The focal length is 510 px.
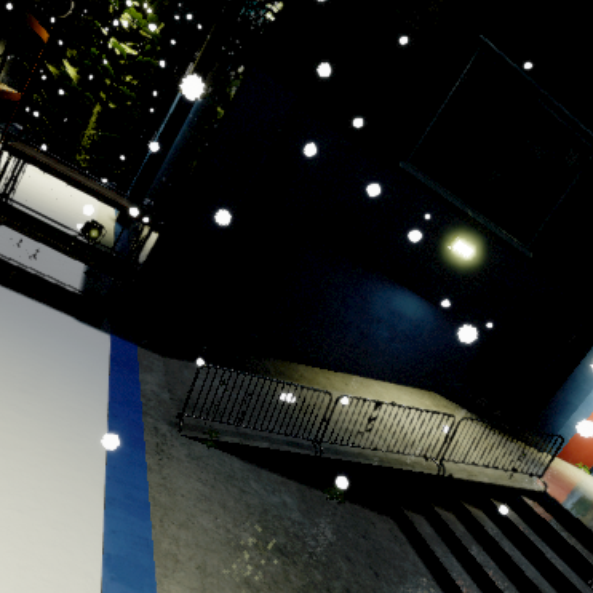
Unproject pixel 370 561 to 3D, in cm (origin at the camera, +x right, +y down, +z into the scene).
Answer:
(92, 348, 676)

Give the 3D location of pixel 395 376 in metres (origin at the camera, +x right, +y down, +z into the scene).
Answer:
(2.18, 1.85, 12.05)

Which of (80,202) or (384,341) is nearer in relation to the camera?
(384,341)

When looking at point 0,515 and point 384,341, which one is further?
point 384,341

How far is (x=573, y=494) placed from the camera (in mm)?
10621

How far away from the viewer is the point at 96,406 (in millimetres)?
6212

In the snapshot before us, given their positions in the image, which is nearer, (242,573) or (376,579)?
(242,573)

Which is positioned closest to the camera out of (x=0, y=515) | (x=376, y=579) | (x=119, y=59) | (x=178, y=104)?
(x=0, y=515)

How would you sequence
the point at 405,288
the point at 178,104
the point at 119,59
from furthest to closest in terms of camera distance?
the point at 119,59 > the point at 178,104 > the point at 405,288

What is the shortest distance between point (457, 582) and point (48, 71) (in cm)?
2506

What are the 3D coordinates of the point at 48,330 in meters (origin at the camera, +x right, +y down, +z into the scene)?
(-3.80, 0.52, 7.35)

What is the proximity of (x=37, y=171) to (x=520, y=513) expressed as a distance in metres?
18.5

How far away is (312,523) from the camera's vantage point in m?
6.77

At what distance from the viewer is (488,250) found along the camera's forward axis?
461 inches

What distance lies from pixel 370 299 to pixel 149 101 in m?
23.8

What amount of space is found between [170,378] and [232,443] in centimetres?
182

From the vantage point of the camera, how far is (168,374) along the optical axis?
8356mm

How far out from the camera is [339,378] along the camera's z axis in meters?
11.2

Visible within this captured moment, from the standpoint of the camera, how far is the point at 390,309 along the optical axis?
37.5 feet

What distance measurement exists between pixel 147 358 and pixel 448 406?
696 centimetres

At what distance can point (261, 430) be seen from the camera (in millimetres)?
7417

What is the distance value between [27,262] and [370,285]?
6.94 meters

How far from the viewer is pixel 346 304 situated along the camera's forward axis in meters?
11.0
